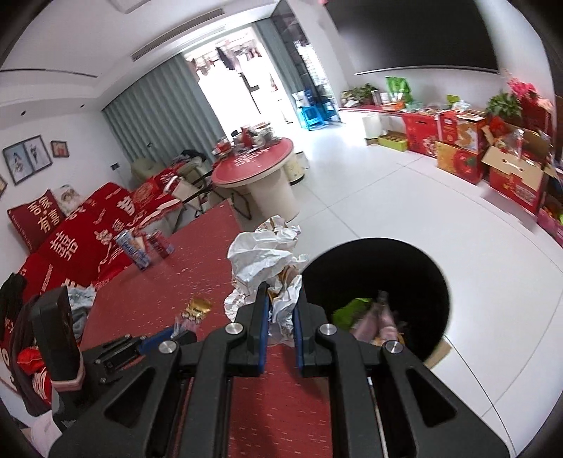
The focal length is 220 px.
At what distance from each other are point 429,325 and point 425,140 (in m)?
1.694

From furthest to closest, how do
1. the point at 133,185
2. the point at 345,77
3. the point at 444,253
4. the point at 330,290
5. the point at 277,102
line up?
the point at 277,102
the point at 133,185
the point at 345,77
the point at 444,253
the point at 330,290

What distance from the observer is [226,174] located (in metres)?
1.516

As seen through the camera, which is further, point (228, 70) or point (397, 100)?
point (228, 70)

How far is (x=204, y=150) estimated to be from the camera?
3.366m

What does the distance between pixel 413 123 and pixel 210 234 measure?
5.689 ft

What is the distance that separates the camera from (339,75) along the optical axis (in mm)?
2359

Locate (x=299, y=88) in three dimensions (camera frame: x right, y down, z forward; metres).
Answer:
(0.370, -2.506, 3.172)

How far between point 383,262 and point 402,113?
1.827m

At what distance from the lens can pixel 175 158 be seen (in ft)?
9.918

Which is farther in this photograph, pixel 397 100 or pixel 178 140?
pixel 178 140

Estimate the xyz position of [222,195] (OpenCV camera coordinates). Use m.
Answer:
(-0.412, -0.278, 1.566)

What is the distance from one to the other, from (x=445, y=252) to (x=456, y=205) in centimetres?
37.8

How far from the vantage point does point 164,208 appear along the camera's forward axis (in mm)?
1834

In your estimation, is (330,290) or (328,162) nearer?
(330,290)

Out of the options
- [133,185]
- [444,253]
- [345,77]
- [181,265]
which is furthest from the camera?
[133,185]

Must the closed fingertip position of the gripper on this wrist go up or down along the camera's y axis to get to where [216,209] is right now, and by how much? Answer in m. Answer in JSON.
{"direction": "up", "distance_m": 0.117}

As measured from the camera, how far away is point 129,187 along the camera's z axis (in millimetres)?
2761

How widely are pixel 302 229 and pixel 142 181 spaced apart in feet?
8.234

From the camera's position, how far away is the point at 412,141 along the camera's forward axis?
1.478 metres

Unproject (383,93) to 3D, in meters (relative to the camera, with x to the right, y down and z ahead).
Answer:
(1.131, -1.495, 1.787)

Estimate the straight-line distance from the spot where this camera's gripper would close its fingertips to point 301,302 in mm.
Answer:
41

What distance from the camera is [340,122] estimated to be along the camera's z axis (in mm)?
3018

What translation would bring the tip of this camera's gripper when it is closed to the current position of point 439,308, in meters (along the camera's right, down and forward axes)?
(0.200, 0.058, 0.074)

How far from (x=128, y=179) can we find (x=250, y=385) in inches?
144.11

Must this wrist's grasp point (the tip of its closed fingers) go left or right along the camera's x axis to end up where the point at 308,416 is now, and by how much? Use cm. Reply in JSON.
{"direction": "right", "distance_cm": 3.3}

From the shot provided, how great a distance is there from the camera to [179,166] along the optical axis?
273.9 centimetres
